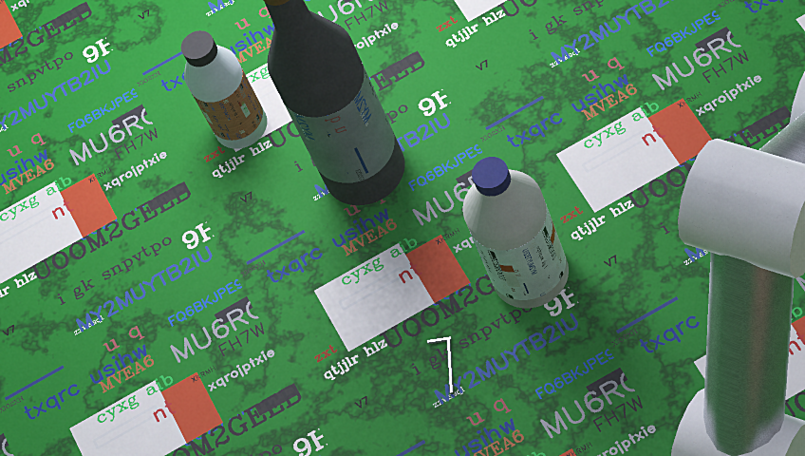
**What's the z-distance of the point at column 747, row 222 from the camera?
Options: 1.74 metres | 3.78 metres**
1.74 metres

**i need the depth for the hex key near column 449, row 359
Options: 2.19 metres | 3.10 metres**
2.19 metres

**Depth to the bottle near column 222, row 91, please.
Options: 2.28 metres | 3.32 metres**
2.28 metres

